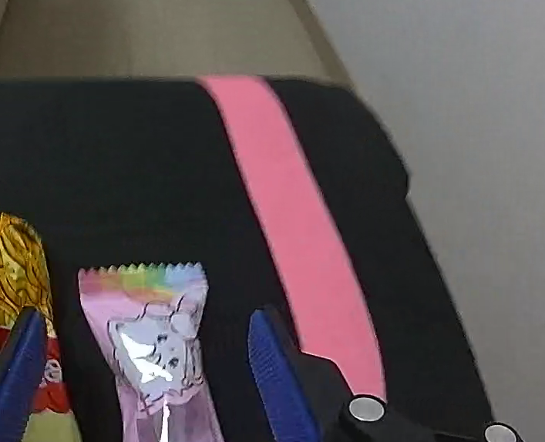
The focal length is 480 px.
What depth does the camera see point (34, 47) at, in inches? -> Around 35.1 inches.
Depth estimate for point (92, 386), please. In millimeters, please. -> About 129 millimeters.
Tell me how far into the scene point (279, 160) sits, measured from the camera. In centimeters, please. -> Roughly 19.9 centimeters.
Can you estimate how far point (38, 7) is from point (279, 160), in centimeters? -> approx 106.8 centimeters
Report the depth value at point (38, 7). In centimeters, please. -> Around 96.9 centimeters.
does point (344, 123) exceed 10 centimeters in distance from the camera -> yes
